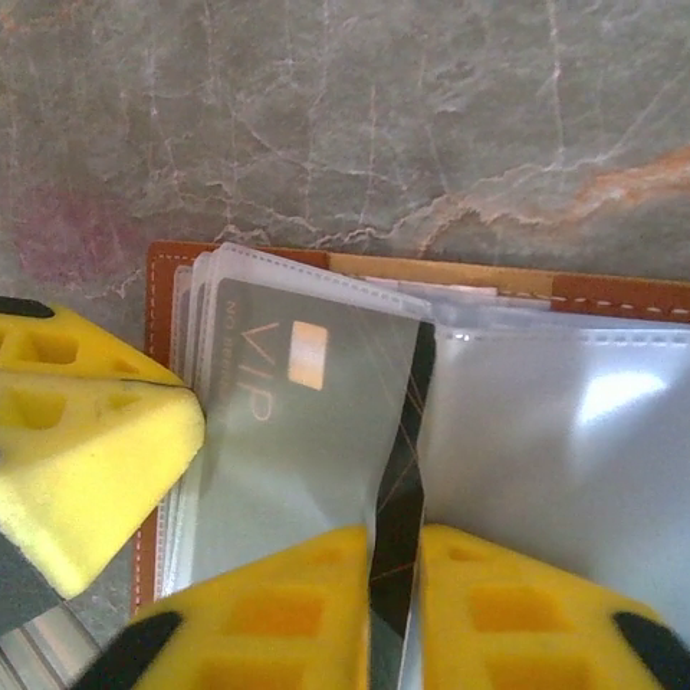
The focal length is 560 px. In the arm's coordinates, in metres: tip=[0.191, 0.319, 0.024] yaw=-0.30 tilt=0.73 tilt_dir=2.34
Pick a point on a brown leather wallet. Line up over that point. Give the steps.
Brown leather wallet: at (634, 298)
Where the gripper would land: (397, 551)
Gap right in the image ≈ 0.033 m
Gap up in the image ≈ 0.044 m
Image right, in the arm's axes = (cos(yaw), sin(yaw)) = (cos(-0.30), sin(-0.30)) = (0.955, -0.296)
Image up, in the arm's axes = (-sin(yaw), cos(yaw)) = (0.296, 0.955)
Move = gap right × image right + gap up × image up = 0.033 × (0.955, -0.296) + 0.044 × (0.296, 0.955) = (0.045, 0.032) m
New position = tip + move = (0.191, 0.319) + (0.045, 0.032) = (0.236, 0.351) m
Length of the move = √(0.045² + 0.032²) = 0.055 m
Lined up before moving (within 0.02 m)? 0.055 ≥ 0.02, so no
